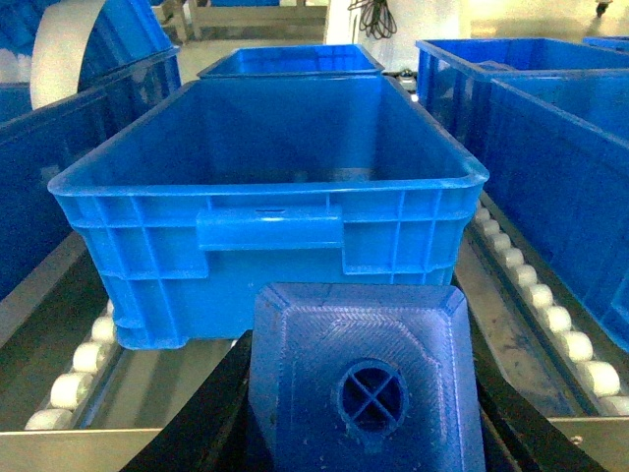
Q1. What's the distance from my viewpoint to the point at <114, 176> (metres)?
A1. Roughly 0.360 m

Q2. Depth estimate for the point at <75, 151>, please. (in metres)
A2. Roughly 0.553 m

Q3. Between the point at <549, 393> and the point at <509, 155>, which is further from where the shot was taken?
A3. The point at <509, 155>

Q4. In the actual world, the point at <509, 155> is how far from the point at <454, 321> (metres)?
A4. Roughly 0.577 m

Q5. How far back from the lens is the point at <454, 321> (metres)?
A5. Roughly 0.069 m

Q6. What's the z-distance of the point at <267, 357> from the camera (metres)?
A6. Roughly 0.069 m

